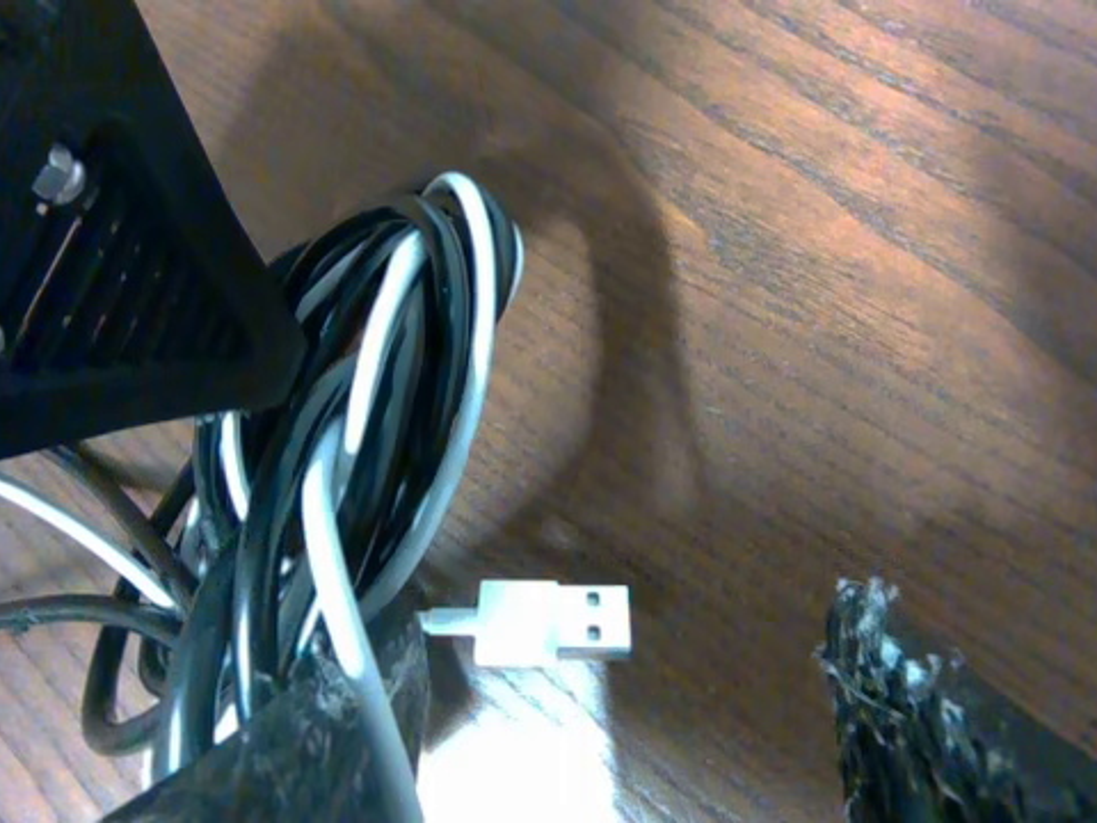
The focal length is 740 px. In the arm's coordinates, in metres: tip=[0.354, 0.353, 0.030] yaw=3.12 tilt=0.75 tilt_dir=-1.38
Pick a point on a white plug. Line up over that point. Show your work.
White plug: at (551, 618)
Where the gripper would land: (647, 670)
Offset right in the image ~ -0.014 m
Offset up in the image ~ 0.009 m
Image right, in the arm's axes = (cos(yaw), sin(yaw)) = (cos(3.12), sin(3.12)) = (-1.000, 0.022)
Image up, in the arm's axes = (-sin(yaw), cos(yaw)) = (-0.022, -1.000)
Move = offset right * image right + offset up * image up = -0.014 * (-1.000, 0.022) + 0.009 * (-0.022, -1.000) = (0.014, -0.009) m
Target = tip + move = (0.354, 0.353) + (0.014, -0.009) = (0.368, 0.344) m
Distance to move = sqrt(0.014**2 + (-0.009)**2) = 0.017 m
Already lined up (within 0.02 m)? 0.017 < 0.02, so yes
